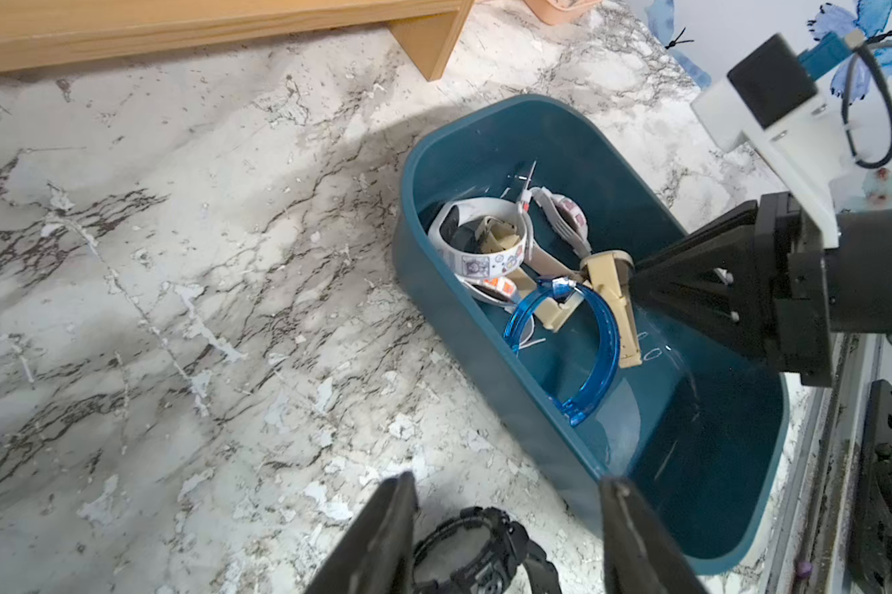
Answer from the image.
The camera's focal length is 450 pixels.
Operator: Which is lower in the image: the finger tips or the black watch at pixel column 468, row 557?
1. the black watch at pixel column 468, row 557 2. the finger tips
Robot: 1
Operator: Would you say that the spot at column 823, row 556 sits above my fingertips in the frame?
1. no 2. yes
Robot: 1
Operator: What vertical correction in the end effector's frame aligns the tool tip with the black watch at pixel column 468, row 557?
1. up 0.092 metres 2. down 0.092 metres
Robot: 2
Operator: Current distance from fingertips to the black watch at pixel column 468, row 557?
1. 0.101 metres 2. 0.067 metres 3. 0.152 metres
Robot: 1
